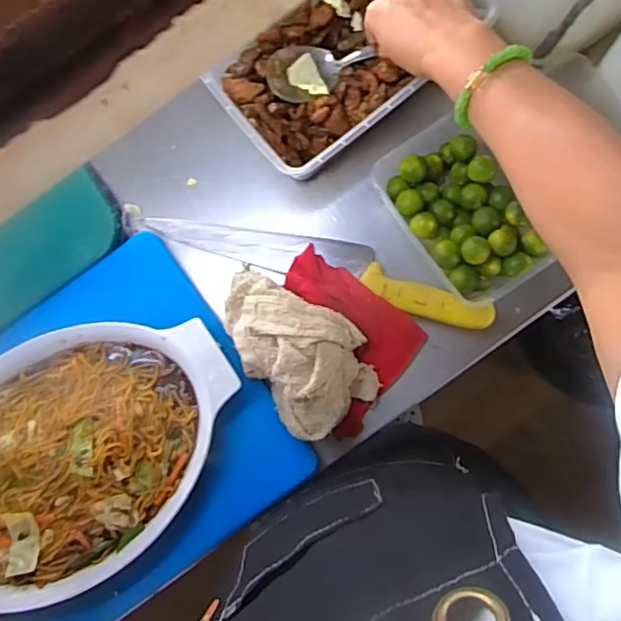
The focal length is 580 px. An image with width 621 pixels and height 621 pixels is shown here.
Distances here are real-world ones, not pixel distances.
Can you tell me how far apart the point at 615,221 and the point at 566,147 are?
0.06 metres

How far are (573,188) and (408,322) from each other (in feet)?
0.82

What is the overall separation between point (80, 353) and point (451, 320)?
360 mm

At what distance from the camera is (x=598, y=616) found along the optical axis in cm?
20.9

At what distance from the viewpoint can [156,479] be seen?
1.780 ft

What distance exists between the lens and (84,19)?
0.11 metres

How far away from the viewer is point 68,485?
1.727ft

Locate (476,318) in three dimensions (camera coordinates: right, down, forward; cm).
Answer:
(16.0, 0.8, 56.4)

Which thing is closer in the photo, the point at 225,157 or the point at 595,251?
the point at 595,251

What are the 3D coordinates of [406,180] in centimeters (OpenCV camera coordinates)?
(9.4, -12.7, 57.1)

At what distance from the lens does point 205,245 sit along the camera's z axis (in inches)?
23.94

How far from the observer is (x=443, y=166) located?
587 millimetres

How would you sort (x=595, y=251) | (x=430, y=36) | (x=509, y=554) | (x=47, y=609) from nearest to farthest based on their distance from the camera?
(x=509, y=554)
(x=595, y=251)
(x=430, y=36)
(x=47, y=609)

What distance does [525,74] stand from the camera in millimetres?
391

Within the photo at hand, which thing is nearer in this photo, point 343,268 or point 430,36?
point 430,36

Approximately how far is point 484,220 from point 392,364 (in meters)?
0.17

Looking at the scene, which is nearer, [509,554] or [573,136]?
[509,554]

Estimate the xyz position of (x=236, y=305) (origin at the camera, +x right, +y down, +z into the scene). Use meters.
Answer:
(-0.073, -0.005, 0.574)

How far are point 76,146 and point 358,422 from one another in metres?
0.49

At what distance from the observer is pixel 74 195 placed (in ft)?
1.90

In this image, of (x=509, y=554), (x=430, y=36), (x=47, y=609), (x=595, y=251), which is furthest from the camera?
(x=47, y=609)

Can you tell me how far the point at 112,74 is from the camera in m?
0.11

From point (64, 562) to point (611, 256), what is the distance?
52.5 cm
